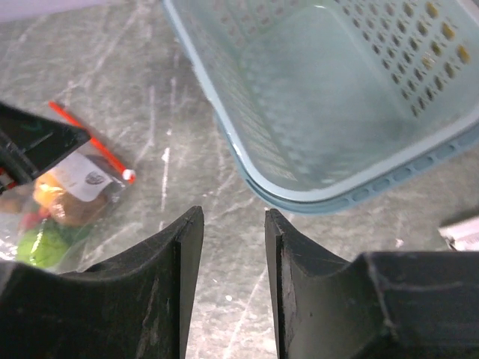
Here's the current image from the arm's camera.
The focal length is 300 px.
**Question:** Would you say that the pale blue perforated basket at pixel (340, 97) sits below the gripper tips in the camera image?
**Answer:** no

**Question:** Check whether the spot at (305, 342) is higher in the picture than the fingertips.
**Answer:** no

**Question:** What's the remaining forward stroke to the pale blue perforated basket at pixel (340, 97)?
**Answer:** ~0.244 meters

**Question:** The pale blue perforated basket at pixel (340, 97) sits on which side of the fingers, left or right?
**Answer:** right

